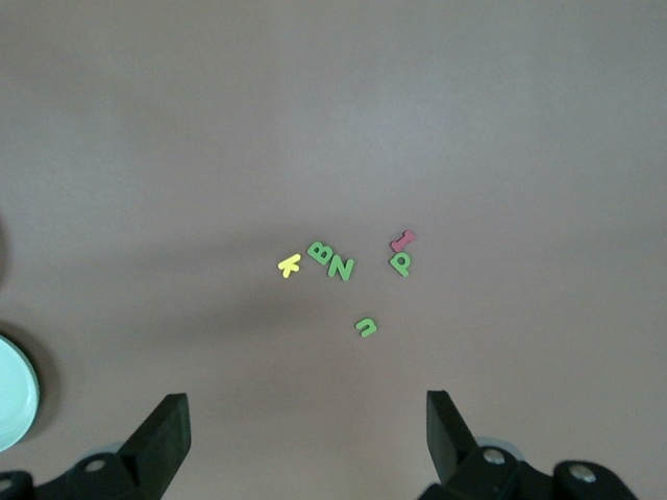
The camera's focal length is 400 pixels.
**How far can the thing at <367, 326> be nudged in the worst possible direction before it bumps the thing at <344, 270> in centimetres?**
6.1

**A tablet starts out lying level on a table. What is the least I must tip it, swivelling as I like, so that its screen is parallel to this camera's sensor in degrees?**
10

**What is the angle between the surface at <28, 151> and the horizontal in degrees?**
0

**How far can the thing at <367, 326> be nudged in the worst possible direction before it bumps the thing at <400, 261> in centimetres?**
7.6

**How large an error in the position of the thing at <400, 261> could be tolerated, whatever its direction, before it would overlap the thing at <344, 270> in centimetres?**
5.1

